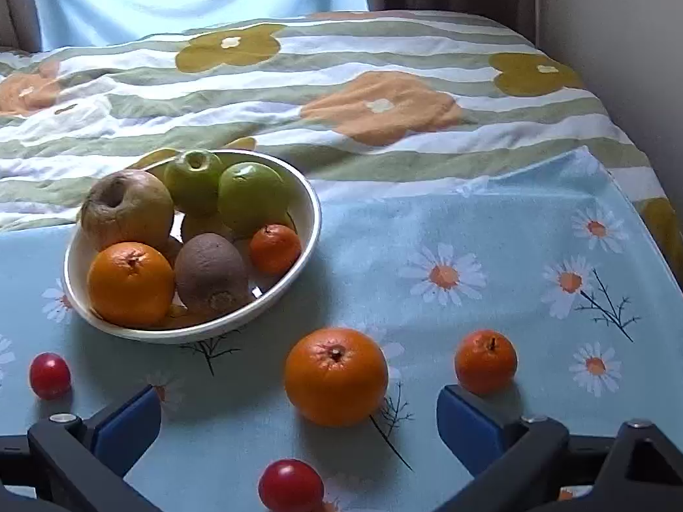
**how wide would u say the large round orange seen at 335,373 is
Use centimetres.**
The large round orange seen at 335,373 has a width of 5.6 cm.

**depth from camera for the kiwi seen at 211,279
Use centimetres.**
The kiwi seen at 211,279 sits 30.6 cm from the camera.

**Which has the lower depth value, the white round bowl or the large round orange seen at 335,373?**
From the camera's viewpoint, the closer of the white round bowl and the large round orange seen at 335,373 is the large round orange.

